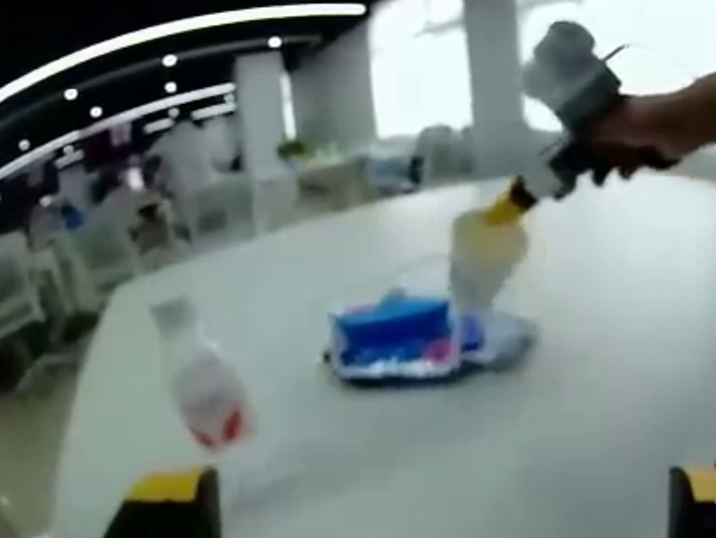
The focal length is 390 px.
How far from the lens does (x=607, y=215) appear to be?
878 mm

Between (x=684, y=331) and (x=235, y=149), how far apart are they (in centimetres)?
624.8

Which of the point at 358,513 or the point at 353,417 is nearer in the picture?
the point at 358,513

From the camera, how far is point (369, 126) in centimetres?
493.2

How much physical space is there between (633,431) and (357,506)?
0.25 meters

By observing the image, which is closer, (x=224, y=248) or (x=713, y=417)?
(x=713, y=417)

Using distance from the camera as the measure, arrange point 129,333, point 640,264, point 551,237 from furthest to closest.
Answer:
point 551,237 → point 129,333 → point 640,264

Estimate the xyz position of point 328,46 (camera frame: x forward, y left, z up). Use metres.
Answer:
(5.192, 0.612, 3.369)

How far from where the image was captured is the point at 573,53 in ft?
0.72

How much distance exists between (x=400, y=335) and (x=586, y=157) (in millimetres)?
262

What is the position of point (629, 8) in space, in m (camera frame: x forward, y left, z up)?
(1.649, -1.623, 1.835)

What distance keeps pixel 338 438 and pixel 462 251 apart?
0.21 metres

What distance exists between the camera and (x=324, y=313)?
0.58 metres

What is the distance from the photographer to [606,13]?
1.83 m

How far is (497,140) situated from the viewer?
167.2 cm

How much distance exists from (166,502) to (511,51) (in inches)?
135.57

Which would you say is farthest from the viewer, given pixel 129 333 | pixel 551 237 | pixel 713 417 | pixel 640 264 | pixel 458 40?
pixel 458 40

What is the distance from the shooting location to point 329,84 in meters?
5.45

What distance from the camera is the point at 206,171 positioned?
8.023 feet

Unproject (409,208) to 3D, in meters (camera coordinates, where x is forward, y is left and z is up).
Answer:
(1.178, -0.155, 0.189)

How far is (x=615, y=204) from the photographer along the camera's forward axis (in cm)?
98.4

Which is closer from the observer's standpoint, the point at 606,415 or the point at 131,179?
the point at 606,415

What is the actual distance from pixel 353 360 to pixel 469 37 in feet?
11.63
